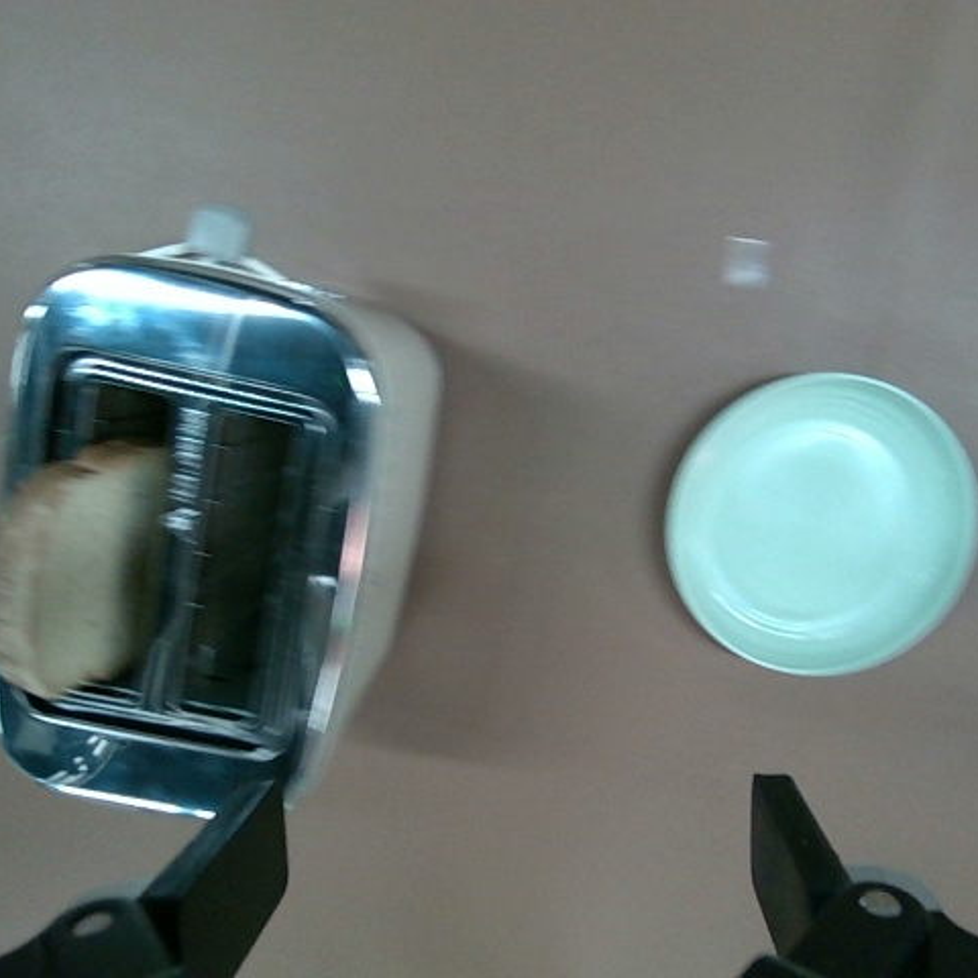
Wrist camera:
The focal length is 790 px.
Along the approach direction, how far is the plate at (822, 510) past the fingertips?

36.0 cm along the approach axis.

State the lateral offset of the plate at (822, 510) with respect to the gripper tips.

It comes to 17.4 cm right.

